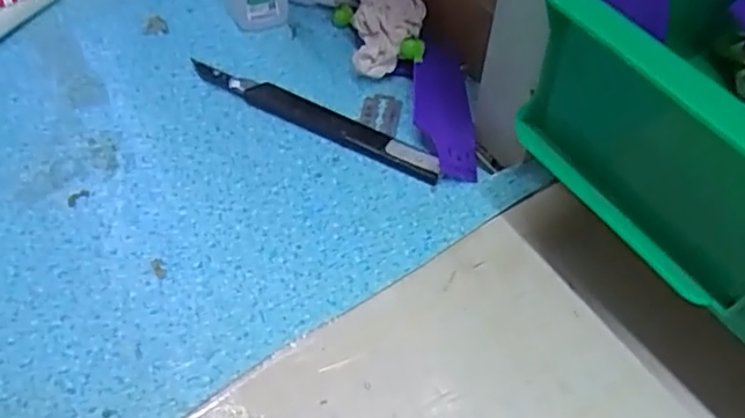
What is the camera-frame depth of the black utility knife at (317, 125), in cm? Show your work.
Edge pixels: (193, 64), (440, 174)
Physical size parallel to the image plane: about 15.2 cm
Apparent size = sqrt((440 - 193)^2 + (174 - 64)^2) = 270 px
Focal length: about 650 px
Depth = focal length * physical size / apparent size = 650 * 15.2 / 270 = 36.6 cm
